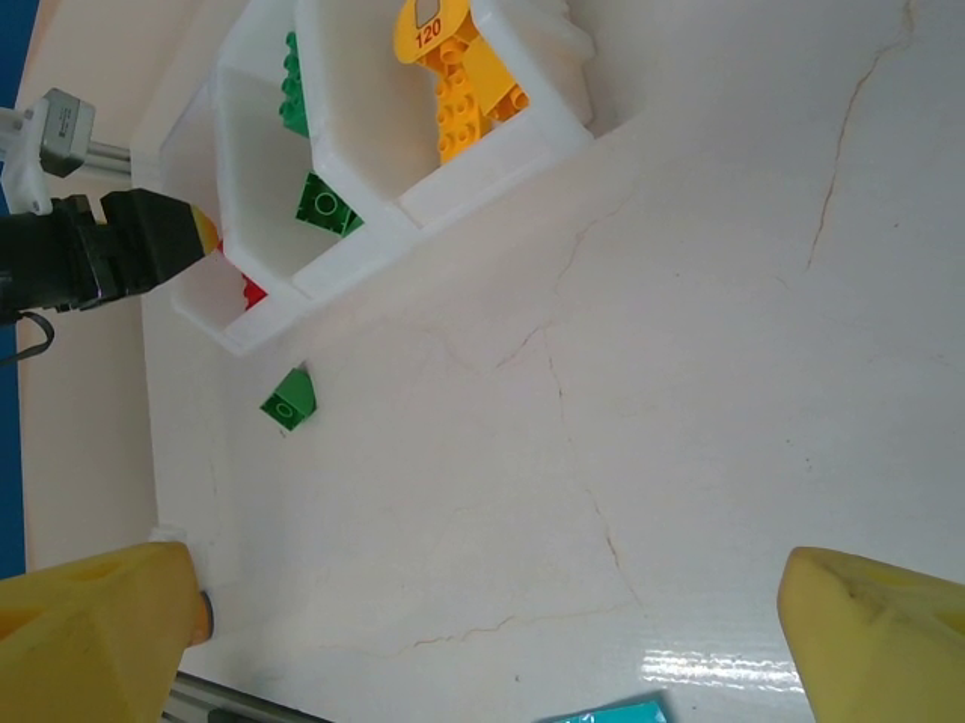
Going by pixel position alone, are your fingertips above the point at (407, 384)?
no
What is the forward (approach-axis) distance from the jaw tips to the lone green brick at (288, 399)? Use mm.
311 mm
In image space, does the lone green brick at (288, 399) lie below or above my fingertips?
above
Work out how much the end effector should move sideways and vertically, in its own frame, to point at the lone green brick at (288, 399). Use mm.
left: 147 mm, down: 152 mm
